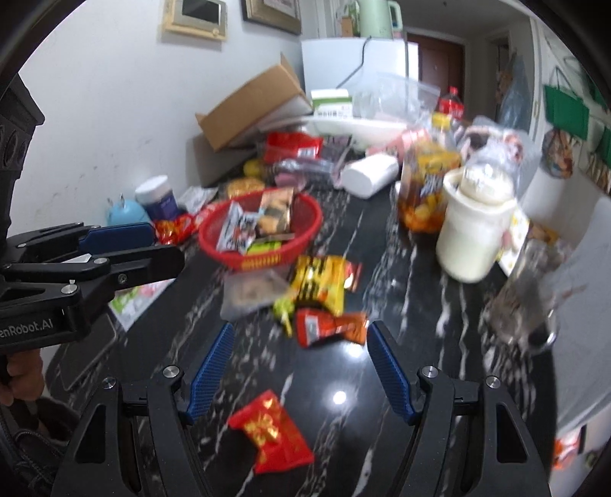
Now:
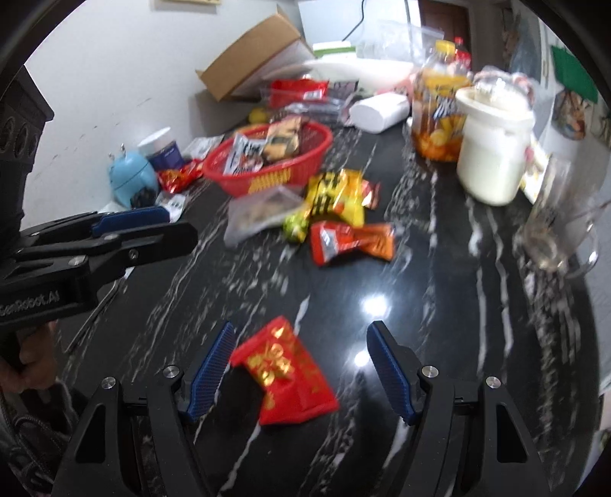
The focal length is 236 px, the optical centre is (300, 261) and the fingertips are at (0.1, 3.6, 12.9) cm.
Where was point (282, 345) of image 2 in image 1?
[271, 415]
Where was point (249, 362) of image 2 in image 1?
[245, 428]
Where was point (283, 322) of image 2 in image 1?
[272, 395]
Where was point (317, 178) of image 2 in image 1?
[304, 260]
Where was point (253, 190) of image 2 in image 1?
[246, 267]
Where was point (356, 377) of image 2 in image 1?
[328, 439]
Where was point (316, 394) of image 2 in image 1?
[297, 452]
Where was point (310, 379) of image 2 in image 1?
[293, 441]
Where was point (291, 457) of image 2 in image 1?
[278, 494]
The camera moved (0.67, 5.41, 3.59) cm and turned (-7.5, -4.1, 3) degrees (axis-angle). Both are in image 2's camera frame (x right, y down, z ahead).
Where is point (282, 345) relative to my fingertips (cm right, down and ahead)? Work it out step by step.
Match in image 1: (271, 415)
Lens distortion: too large to triangulate
Estimated depth: about 15.5 cm
Right of the camera: about -1.2 cm
Down from the camera: about 5.8 cm
Offset = (right, down, depth) - fingertips = (-1.2, 5.8, 15.5) - (0.1, 3.6, 12.9) = (-1.3, 2.2, 2.6) cm
If I closed now, would that point be between the fingertips? no
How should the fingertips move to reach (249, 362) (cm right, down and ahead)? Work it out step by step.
Match in image 1: (245, 428)
Lens distortion: too large to triangulate
Estimated depth: about 14.5 cm
Right of the camera: about -3.5 cm
Down from the camera: about 6.8 cm
Offset = (right, down, depth) - fingertips = (-3.5, 6.8, 14.5) - (0.1, 3.6, 12.9) = (-3.6, 3.2, 1.6) cm
If I closed now, would that point be between the fingertips? no
